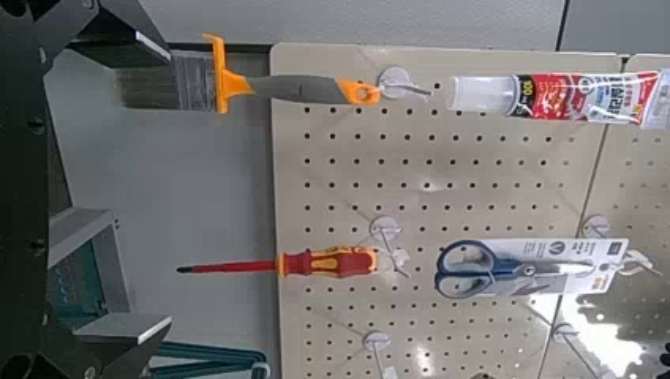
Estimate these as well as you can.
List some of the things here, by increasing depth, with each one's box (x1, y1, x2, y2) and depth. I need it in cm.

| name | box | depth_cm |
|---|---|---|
| red sealant tube | [450, 69, 670, 129] | 30.0 |
| teal metal frame | [150, 341, 269, 379] | 31.1 |
| red screwdriver | [177, 246, 378, 278] | 34.1 |
| white pegboard hook | [378, 66, 433, 101] | 37.2 |
| beige pegboard | [270, 44, 621, 379] | 41.6 |
| white pegboard hook | [370, 216, 411, 278] | 42.9 |
| white pegboard hook | [582, 215, 664, 276] | 44.8 |
| blue scissors | [435, 240, 593, 298] | 46.7 |
| white pegboard hook | [363, 330, 398, 379] | 48.5 |
| white pegboard hook | [551, 322, 600, 379] | 50.2 |
| beige pegboard | [561, 55, 670, 379] | 51.2 |

